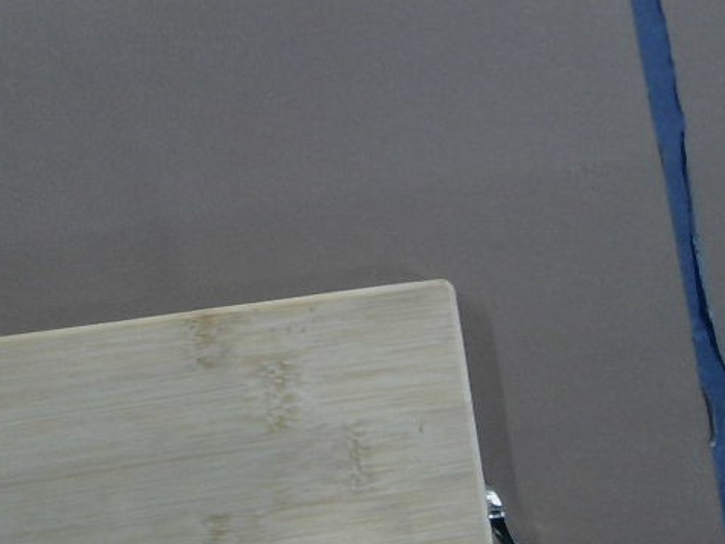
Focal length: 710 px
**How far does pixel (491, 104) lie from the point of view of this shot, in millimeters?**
214mm

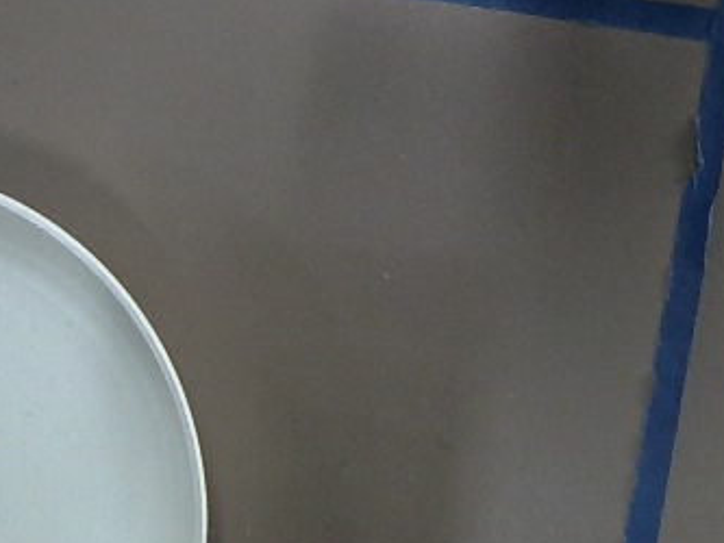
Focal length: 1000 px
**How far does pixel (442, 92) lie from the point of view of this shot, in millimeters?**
303mm

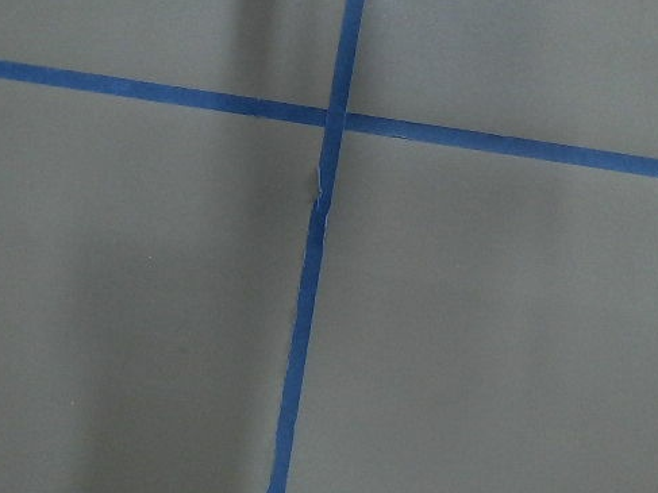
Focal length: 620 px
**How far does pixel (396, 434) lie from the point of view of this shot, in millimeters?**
336mm

